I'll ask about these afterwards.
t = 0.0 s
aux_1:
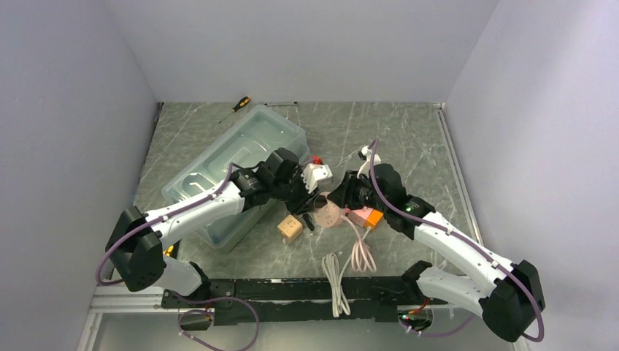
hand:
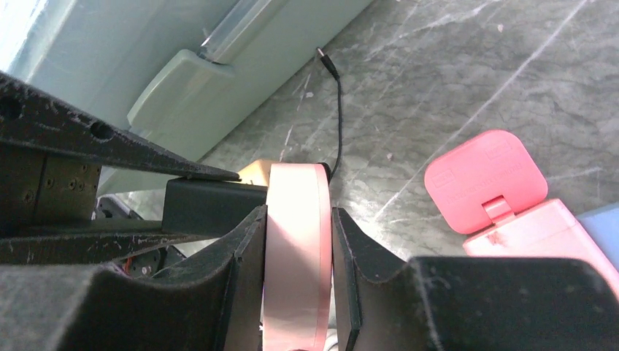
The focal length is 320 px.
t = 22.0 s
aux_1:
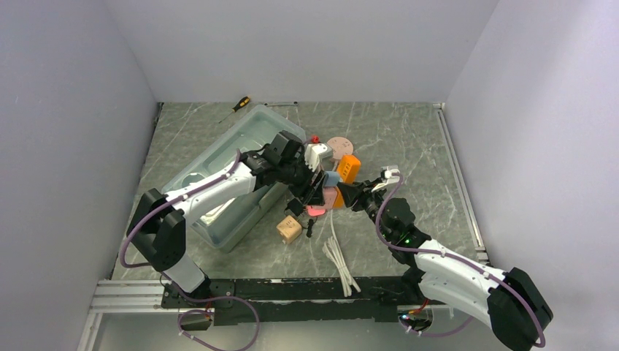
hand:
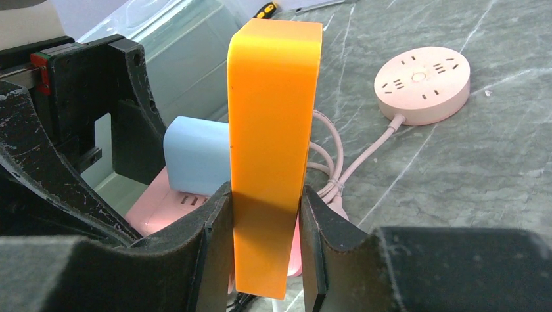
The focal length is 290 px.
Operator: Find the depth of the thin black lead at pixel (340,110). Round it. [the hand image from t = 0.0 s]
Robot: I'd estimate 0.31 m.
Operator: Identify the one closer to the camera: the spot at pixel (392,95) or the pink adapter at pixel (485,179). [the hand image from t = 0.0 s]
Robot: The pink adapter at pixel (485,179) is the nearer one.
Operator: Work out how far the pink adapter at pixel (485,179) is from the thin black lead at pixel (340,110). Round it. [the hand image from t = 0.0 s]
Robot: About 0.15 m apart.
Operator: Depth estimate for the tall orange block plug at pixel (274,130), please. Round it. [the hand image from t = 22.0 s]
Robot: That's 0.11 m.
